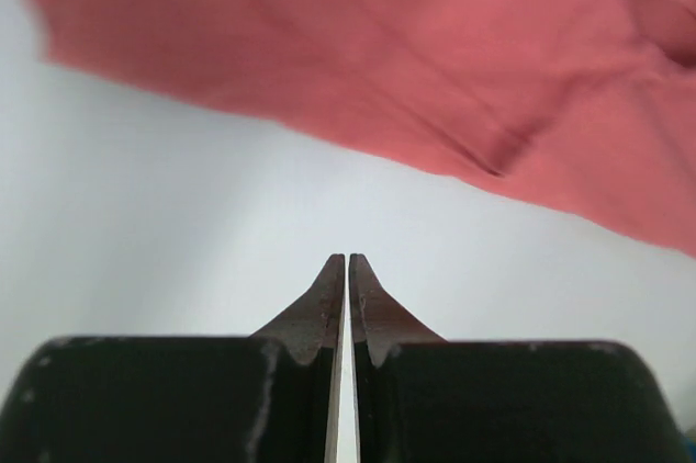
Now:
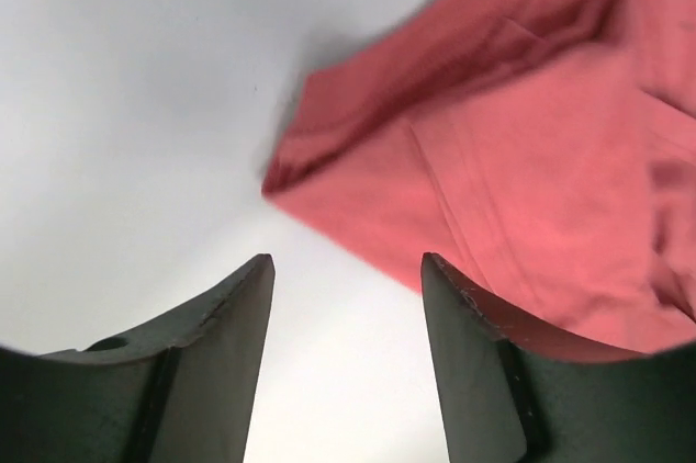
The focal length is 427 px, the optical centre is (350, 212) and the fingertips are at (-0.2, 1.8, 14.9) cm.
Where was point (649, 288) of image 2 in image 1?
[638, 39]
